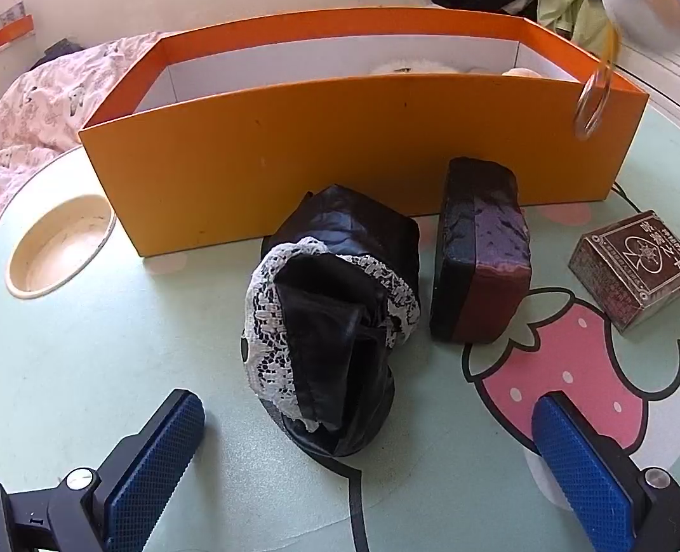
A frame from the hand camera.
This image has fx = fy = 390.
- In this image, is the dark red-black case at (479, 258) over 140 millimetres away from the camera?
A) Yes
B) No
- B)
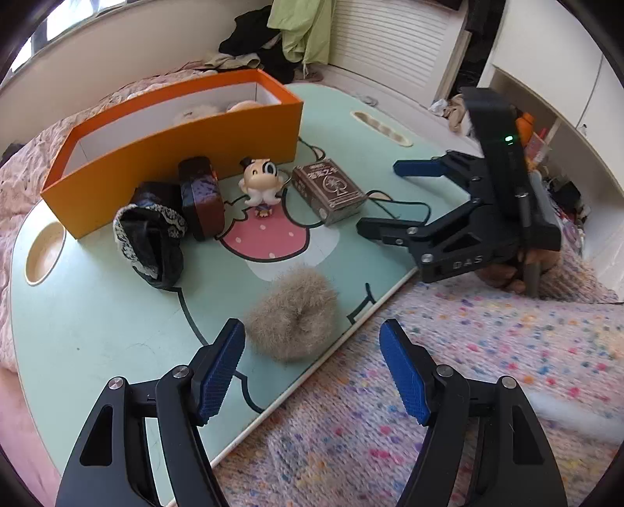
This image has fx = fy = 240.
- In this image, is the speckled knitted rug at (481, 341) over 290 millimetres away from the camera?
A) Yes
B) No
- B)
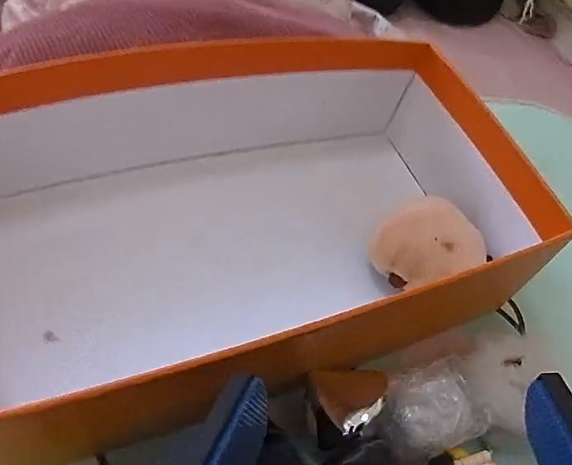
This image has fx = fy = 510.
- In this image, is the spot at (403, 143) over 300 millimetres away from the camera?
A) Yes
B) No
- B)
